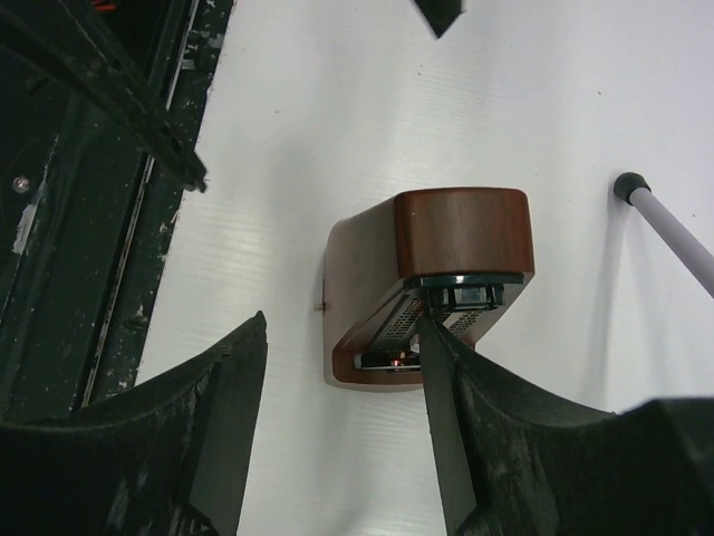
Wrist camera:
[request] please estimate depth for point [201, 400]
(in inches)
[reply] 3.4 inches
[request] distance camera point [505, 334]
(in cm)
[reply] 31.3 centimetres
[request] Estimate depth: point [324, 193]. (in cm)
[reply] 32.4 centimetres
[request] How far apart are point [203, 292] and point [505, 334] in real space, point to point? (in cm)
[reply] 21.6 centimetres
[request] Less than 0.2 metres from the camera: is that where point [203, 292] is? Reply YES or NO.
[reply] NO
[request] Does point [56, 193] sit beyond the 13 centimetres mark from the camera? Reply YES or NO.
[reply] YES
